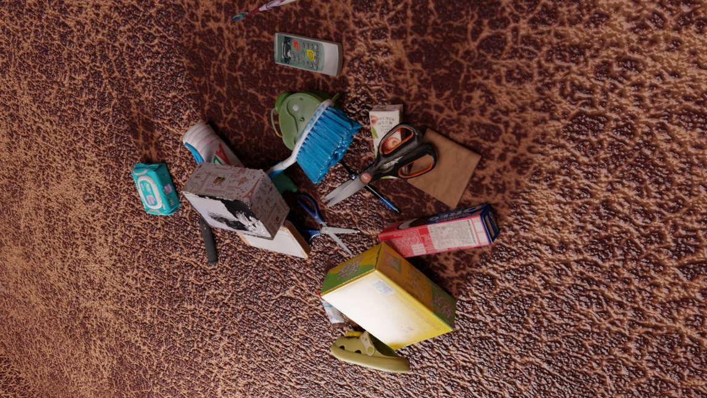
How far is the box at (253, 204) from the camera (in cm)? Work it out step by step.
Edge pixels: (182, 190), (310, 251)
True span ≈ 28.9 cm
Span in pixels = √((310 - 182)² + (251 - 190)²) = 142 px
Focal length ≈ 560 px
Depth = focal length · true span / span in pixels = 560 · 28.9 / 142 = 114.0 cm
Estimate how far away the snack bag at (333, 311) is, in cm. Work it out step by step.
Edge pixels: (319, 296), (346, 322)
True span ≈ 8.3 cm
Span in pixels = √((346 - 319)² + (322 - 296)²) = 37 px
Depth = focal length · true span / span in pixels = 560 · 8.3 / 37 = 125.6 cm
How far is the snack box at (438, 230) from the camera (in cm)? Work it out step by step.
Edge pixels: (379, 240), (494, 217)
True span ≈ 20.7 cm
Span in pixels = √((494 - 379)² + (240 - 217)²) = 117 px
Depth = focal length · true span / span in pixels = 560 · 20.7 / 117 = 99.1 cm
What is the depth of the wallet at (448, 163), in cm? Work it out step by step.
Edge pixels: (454, 141), (428, 194)
True span ≈ 10.0 cm
Span in pixels = √((454 - 428)² + (194 - 141)²) = 59 px
Depth = focal length · true span / span in pixels = 560 · 10.0 / 59 = 94.9 cm
